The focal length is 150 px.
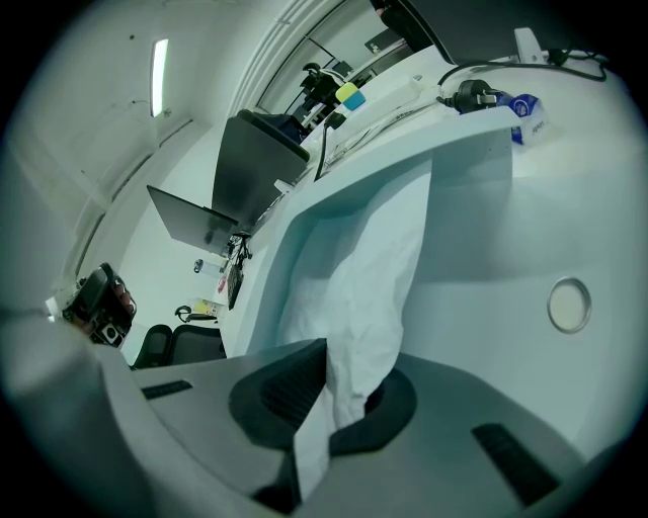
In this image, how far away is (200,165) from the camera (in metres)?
2.25

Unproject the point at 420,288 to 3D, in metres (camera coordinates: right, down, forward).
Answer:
(0.062, 0.018, 0.091)

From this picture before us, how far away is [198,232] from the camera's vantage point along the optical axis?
61.4 cm

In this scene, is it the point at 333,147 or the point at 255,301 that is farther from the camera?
the point at 333,147

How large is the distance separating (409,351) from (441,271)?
0.179 feet

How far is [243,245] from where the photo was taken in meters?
0.71

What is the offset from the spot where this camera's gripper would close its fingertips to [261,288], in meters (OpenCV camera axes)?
(-0.061, -0.024, 0.046)

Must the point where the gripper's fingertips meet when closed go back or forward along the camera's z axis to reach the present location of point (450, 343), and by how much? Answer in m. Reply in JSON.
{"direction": "back", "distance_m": 0.041}

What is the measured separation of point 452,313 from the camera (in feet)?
0.23

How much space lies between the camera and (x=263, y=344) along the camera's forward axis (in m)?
0.15

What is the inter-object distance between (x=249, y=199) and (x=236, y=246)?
0.64 metres

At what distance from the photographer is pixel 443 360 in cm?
6.6

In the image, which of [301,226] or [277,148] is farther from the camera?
[277,148]

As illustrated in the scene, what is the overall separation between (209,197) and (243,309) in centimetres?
315.8

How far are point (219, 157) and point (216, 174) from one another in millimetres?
92

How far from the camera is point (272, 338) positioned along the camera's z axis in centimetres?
16.1

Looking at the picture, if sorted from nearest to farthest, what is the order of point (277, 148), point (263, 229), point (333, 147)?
point (333, 147)
point (277, 148)
point (263, 229)

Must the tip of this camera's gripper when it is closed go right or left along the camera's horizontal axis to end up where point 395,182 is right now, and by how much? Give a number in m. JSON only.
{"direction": "right", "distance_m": 0.058}

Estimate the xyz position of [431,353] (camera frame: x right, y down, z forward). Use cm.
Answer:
(6.1, 5.4, 7.1)

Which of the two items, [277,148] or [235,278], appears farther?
[235,278]

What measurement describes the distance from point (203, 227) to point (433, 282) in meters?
0.79

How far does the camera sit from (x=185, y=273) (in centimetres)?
204.5

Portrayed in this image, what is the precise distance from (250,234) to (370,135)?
790 mm

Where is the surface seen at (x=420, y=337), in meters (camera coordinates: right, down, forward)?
(0.057, 0.046, 0.079)

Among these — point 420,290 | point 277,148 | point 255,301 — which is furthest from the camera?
point 277,148

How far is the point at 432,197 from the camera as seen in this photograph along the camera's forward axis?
4.00 inches

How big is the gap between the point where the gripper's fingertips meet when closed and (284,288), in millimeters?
78
